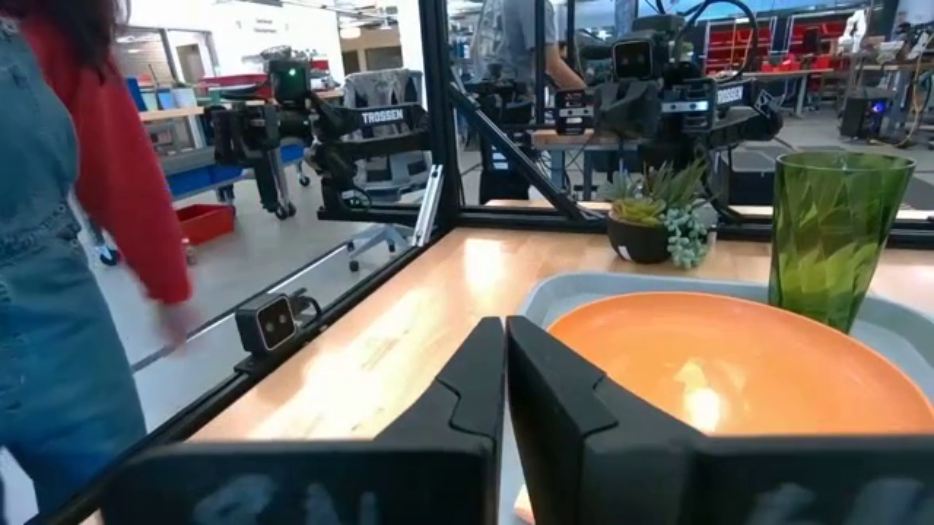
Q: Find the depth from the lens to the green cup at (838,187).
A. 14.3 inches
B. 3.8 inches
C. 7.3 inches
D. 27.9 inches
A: A.
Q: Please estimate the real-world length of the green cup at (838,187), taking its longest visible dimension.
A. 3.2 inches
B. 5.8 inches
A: B.
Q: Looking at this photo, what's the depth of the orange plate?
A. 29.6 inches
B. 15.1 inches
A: B.
